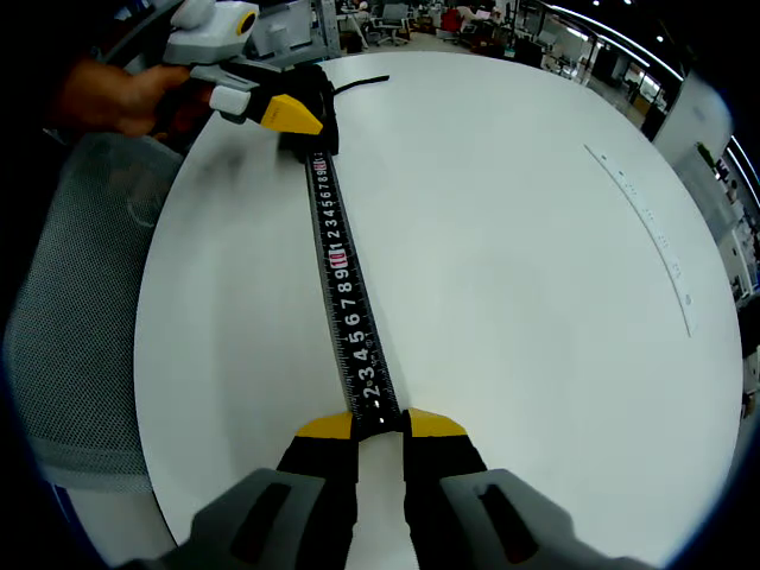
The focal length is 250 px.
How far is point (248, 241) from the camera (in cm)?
17.2
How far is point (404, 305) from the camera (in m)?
0.147
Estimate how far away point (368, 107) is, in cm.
24.3
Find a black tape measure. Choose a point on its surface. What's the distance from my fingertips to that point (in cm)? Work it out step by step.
Where the fingertips would meet: at (391, 408), depth ≈ 12.5 cm
Black tape measure: at (368, 386), depth ≈ 11.4 cm
Ahead = object depth − fingertip depth = 11.4 − 12.5 = -1.1 cm
Right of the fingertips ≈ -1.1 cm
Down from the fingertips ≈ -1.8 cm
Total distance = √(ahead² + right² + down²) = √((-1.1)² + (-1.1)² + (-1.8)²) = 2.4 cm
